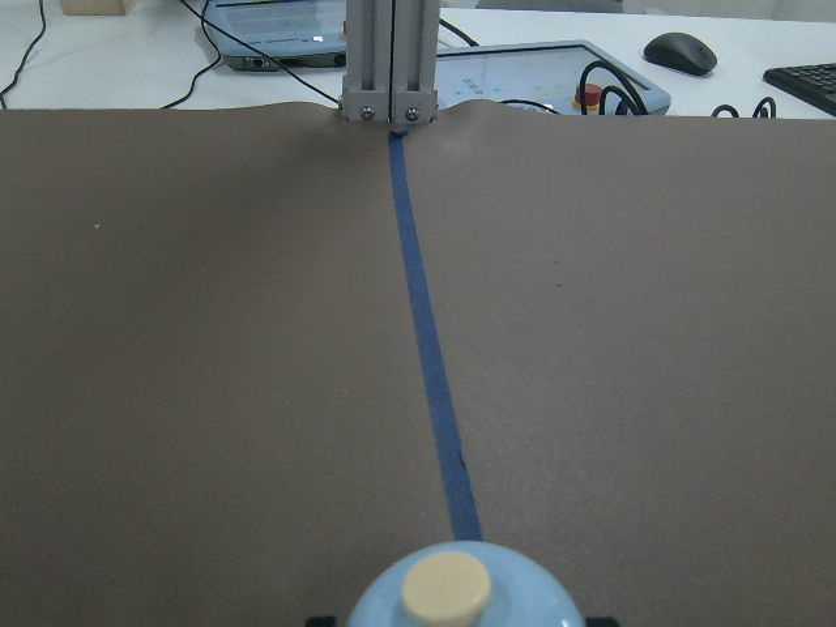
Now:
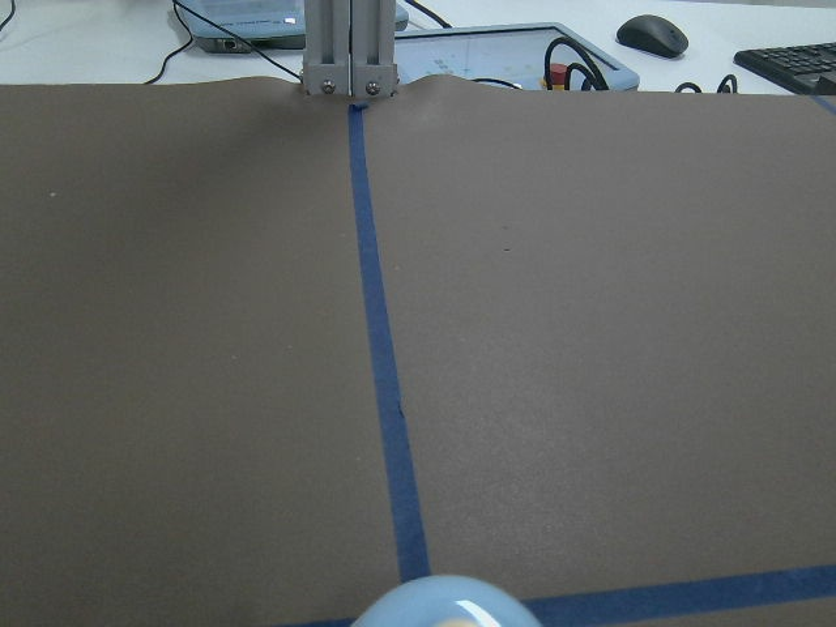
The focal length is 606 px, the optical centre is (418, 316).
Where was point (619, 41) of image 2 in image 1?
[646, 58]
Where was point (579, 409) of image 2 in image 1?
[644, 459]
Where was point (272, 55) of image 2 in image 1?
[301, 74]
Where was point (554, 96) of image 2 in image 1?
[593, 121]
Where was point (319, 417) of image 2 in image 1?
[378, 466]
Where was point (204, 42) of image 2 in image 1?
[232, 60]
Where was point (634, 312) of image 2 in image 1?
[692, 353]
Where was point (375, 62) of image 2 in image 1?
[415, 88]
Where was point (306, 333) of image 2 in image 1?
[359, 375]
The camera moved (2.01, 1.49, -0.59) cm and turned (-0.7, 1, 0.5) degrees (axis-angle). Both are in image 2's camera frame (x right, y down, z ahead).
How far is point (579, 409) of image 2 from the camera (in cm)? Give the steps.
Same point in image 1: (644, 459)
Lens distortion: small
Corrected for the turn = (644, 459) rotated by (0.7, -1, -0.5) degrees = (633, 448)
Parallax in x = 633 − 579 = 54 px
Pixels from centre = 633 − 418 = 215 px
Depth = (focal length × move right − pixels from centre × move ahead) ÷ parallax = (606 × 2.01 − 215 × (-0.59)) ÷ 54 = (1218.06 − (-126.85)) ÷ 54 = 1344.91 ÷ 54 = 24.9 cm
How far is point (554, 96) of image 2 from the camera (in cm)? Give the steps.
Same point in image 1: (593, 121)
Lens distortion: small
Corrected for the turn = (593, 121) rotated by (0.7, -1, -0.5) degrees = (581, 112)
Parallax in x = 581 − 554 = 27 px
Pixels from centre = 581 − 418 = 163 px
Depth = (focal length × move right − pixels from centre × move ahead) ÷ parallax = (606 × 2.01 − 163 × (-0.59)) ÷ 27 = (1218.06 − (-96.17)) ÷ 27 = 1314.23 ÷ 27 = 48.7 cm
